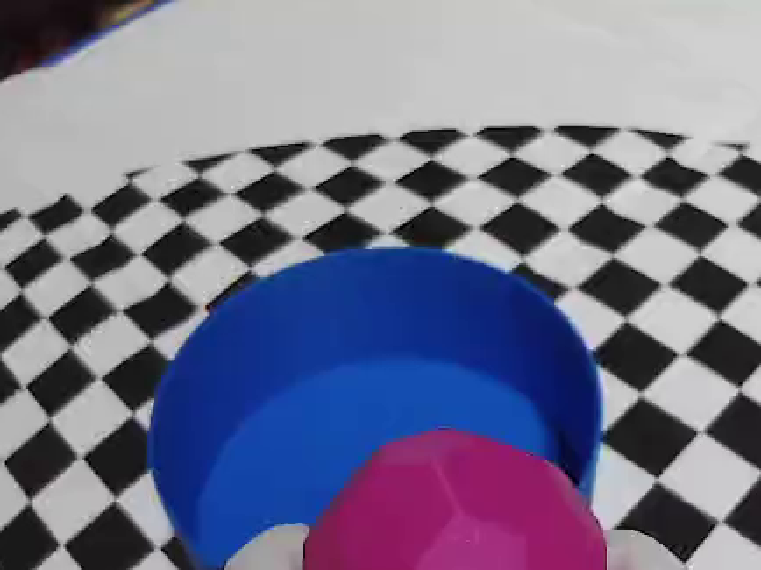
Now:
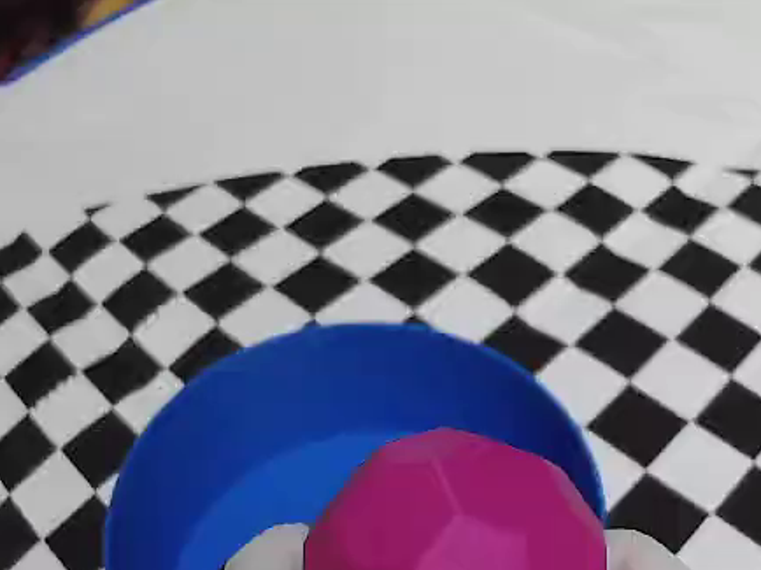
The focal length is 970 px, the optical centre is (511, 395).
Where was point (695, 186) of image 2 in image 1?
[688, 157]
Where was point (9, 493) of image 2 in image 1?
[50, 418]
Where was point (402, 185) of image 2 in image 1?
[421, 153]
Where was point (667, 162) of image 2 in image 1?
[663, 136]
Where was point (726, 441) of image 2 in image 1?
[715, 370]
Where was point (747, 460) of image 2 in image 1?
[734, 386]
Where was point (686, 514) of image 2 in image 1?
[679, 432]
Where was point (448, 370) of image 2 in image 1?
[463, 295]
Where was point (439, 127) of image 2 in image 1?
[453, 104]
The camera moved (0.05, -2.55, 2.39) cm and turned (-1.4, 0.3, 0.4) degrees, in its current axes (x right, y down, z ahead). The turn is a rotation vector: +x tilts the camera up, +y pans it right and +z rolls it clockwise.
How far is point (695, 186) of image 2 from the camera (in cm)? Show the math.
Same point in image 1: (688, 157)
Lens distortion: too large to triangulate
Depth by eye ≈ 30.8 cm
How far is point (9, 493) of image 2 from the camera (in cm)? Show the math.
Same point in image 1: (50, 418)
Lens distortion: too large to triangulate
Depth by eye ≈ 23.0 cm
